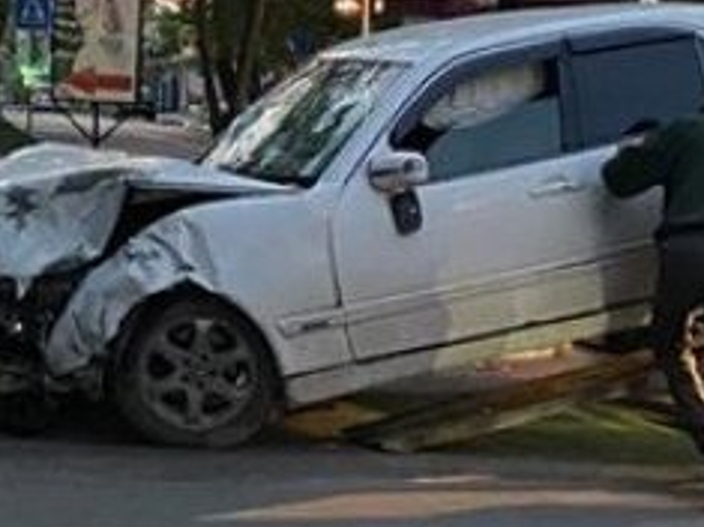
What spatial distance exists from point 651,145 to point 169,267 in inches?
82.1

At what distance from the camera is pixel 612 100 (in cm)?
960

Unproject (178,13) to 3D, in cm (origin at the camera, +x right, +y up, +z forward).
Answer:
(-156, 225, 1929)

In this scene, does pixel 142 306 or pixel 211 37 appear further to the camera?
pixel 211 37

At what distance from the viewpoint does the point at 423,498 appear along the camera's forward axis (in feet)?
27.9

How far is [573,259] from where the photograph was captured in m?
9.35

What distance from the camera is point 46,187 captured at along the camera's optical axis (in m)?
9.65

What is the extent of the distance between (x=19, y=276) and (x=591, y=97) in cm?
265

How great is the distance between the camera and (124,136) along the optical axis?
157ft

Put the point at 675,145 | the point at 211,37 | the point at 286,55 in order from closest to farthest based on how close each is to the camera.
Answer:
the point at 675,145
the point at 211,37
the point at 286,55

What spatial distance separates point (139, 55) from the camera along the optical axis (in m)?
20.9

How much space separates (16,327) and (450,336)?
1873mm

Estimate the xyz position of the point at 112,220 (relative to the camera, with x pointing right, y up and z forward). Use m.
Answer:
(-1.04, 0.19, 9.32)

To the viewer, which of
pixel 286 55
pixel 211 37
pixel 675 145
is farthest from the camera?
pixel 286 55

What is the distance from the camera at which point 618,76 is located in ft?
31.6

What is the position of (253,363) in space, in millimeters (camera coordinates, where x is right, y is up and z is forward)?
(-423, -431, 9223)

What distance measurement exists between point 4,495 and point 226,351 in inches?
49.9

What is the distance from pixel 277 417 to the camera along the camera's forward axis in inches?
375

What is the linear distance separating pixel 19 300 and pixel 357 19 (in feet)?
19.3

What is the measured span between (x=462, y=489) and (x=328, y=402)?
101cm

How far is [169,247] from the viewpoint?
908 cm

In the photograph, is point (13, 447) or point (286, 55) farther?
point (286, 55)
